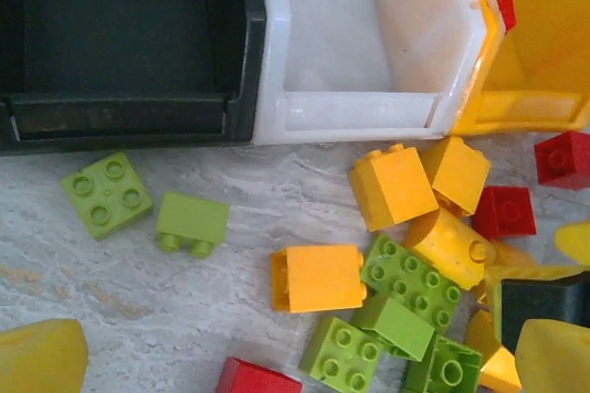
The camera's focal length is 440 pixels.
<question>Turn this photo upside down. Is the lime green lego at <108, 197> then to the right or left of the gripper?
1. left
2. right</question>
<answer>2</answer>
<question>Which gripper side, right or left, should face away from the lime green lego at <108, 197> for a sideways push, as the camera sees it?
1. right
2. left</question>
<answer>1</answer>
